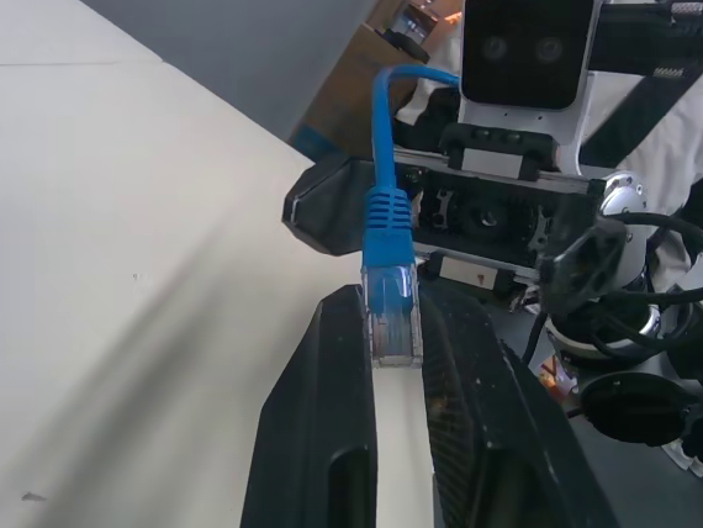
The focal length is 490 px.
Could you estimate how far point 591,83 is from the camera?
0.159m

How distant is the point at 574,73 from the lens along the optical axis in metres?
0.151

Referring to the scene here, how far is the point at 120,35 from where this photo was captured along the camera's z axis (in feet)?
1.876

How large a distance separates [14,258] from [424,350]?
224mm

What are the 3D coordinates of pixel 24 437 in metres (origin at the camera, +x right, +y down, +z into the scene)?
(-0.115, 0.061, 0.169)

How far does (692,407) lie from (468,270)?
0.214m

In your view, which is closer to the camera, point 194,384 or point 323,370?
point 323,370

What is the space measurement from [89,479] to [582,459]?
17.4cm

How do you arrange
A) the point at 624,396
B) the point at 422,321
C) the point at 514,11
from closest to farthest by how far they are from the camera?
1. the point at 422,321
2. the point at 514,11
3. the point at 624,396

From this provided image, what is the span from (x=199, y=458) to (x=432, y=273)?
12.8cm

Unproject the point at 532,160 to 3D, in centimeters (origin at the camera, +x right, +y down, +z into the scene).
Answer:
(6.0, -3.4, 16.0)

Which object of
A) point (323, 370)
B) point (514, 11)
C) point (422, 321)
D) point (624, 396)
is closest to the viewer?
point (323, 370)

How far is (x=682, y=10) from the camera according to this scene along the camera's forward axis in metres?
0.135

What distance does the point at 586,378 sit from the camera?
297 mm

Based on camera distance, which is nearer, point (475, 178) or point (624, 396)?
point (475, 178)

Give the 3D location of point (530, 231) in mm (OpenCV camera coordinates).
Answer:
(60, -11, 162)

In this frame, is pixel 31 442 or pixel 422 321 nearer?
pixel 422 321

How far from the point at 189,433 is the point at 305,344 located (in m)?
0.163

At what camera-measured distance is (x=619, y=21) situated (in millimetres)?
139

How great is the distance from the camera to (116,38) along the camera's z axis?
1.825 ft

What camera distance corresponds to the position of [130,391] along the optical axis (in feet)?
0.694

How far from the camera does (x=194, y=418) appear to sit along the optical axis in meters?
0.221
